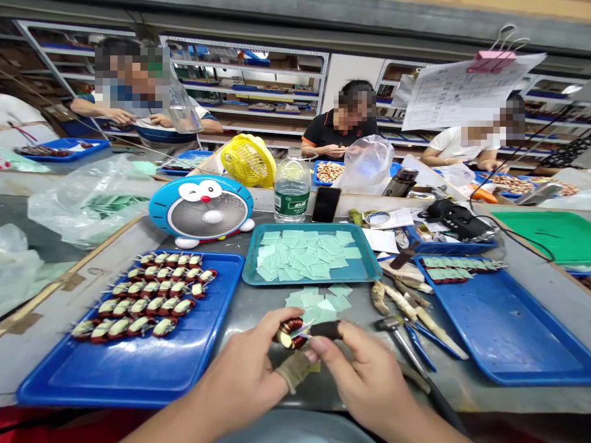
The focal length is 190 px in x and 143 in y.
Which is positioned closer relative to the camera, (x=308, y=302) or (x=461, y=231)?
(x=308, y=302)

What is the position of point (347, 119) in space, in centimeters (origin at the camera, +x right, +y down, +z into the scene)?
(30.2, -78.1, 110.0)

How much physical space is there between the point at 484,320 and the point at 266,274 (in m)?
0.533

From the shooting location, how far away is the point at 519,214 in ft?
2.124

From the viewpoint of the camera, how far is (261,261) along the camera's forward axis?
52.4 cm

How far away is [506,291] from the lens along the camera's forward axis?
1.676 feet

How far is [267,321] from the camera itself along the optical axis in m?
0.230

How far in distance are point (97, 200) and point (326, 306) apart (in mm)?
720

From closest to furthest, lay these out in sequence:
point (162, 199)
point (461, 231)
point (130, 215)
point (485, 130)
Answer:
point (162, 199), point (130, 215), point (461, 231), point (485, 130)

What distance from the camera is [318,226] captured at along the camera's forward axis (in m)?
0.636

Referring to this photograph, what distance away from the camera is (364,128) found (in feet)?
3.957

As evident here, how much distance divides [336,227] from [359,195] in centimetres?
16.3

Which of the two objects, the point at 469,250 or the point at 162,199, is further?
the point at 469,250

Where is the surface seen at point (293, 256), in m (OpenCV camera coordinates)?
(-0.004, 0.126, 0.527)

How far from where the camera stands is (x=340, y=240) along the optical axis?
600mm

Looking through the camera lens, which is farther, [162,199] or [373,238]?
[373,238]

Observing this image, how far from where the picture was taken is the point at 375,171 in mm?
666

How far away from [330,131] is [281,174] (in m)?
0.862

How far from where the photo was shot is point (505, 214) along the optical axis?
0.632 m

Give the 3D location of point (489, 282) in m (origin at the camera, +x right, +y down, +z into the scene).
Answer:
(0.538, 0.225, 0.521)

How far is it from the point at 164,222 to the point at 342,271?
457 millimetres

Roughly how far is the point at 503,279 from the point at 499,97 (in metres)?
0.606

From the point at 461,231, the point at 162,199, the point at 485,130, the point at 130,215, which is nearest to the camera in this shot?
the point at 162,199
